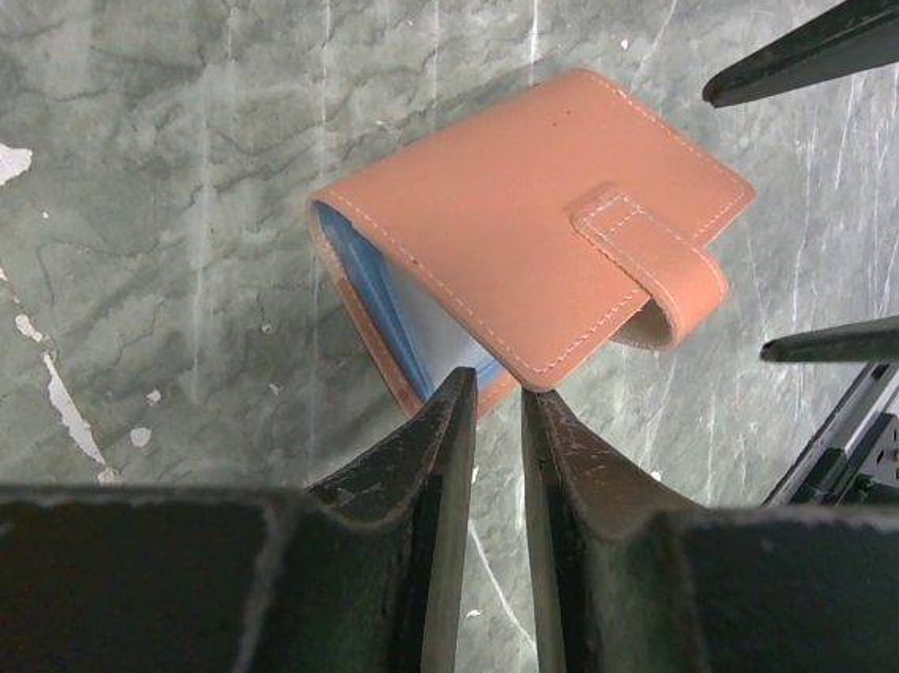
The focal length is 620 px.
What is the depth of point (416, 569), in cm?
5.3
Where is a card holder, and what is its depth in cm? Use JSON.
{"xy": [539, 233], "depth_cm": 14.6}
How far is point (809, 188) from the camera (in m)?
0.365
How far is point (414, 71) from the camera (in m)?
0.176
